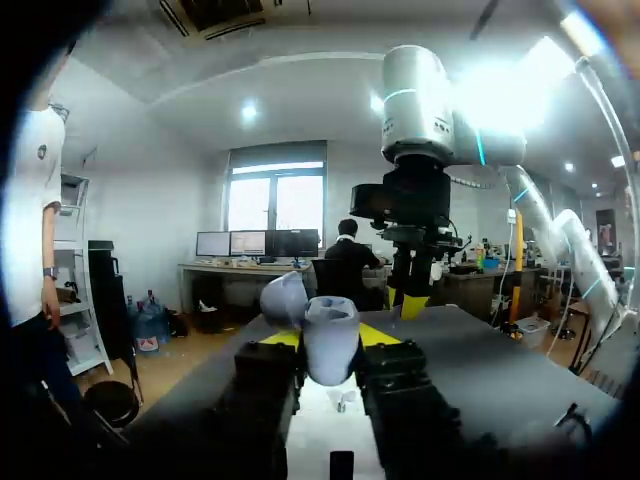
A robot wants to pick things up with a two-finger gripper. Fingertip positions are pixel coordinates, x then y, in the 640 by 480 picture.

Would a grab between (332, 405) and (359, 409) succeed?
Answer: Yes

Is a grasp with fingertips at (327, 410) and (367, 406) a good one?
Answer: Yes

